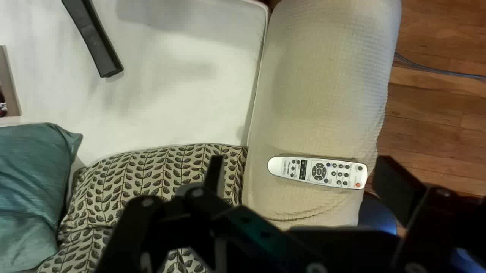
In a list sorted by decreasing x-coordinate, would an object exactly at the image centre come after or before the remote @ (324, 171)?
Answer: After.
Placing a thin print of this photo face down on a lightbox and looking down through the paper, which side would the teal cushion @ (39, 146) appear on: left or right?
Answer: Right.
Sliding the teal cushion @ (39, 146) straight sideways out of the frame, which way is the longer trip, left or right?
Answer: Right.
